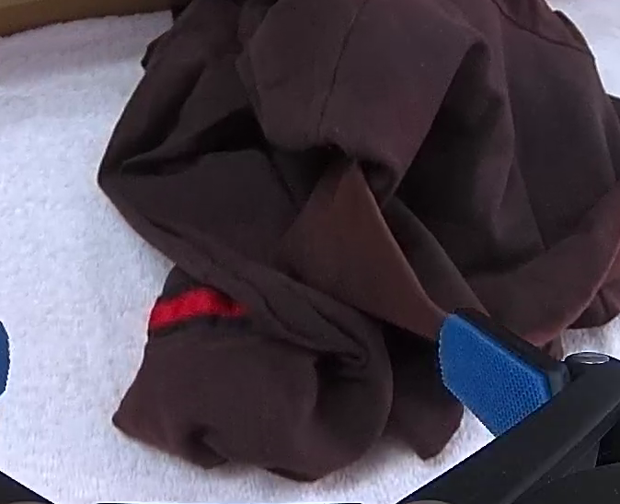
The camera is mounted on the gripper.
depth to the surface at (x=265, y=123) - 24.8cm
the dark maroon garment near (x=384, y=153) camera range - 22.1cm
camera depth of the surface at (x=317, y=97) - 22.7cm
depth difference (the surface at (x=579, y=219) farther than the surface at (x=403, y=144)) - 5.4cm
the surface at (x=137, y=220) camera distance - 27.5cm
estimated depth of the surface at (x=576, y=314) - 24.8cm
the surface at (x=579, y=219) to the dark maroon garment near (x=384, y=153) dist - 10.7cm
